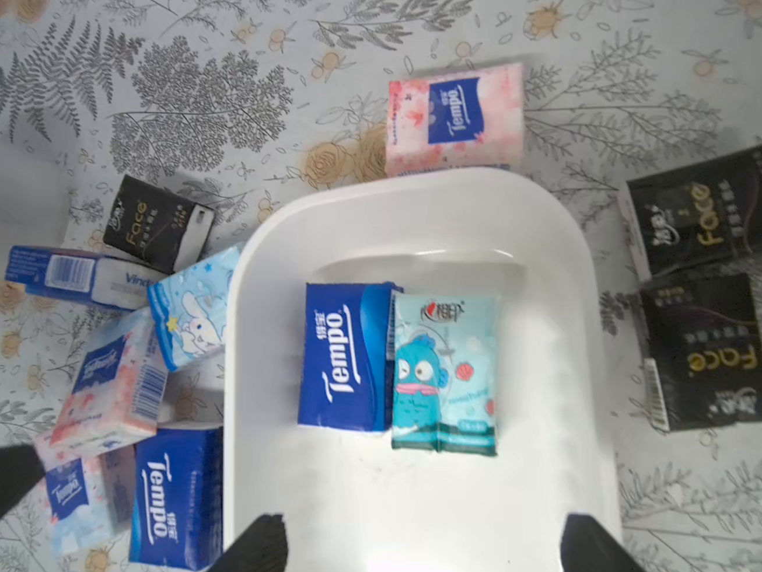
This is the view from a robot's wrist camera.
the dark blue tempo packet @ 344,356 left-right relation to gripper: left
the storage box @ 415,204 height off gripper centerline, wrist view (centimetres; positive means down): -4.8
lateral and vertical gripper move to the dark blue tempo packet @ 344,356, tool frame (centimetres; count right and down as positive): (-4.2, 2.1)
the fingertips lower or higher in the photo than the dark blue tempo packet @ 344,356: lower
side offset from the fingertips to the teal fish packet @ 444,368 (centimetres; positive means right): 0.9
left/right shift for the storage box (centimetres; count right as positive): -0.6
